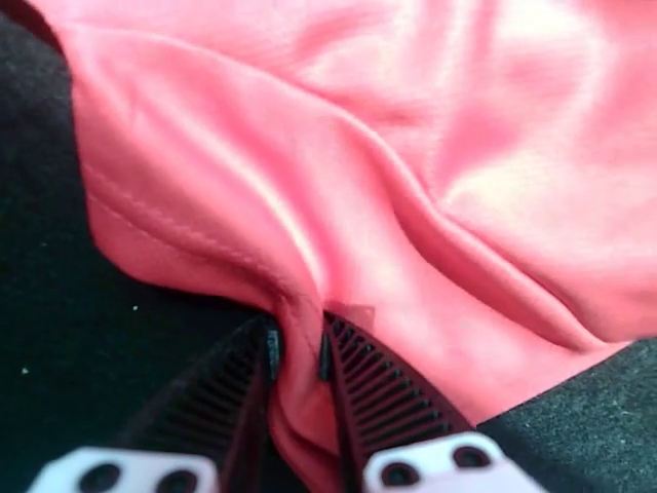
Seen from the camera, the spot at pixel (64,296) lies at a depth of five inches.
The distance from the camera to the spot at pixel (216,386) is four inches.
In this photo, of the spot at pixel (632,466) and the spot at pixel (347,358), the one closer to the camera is the spot at pixel (347,358).
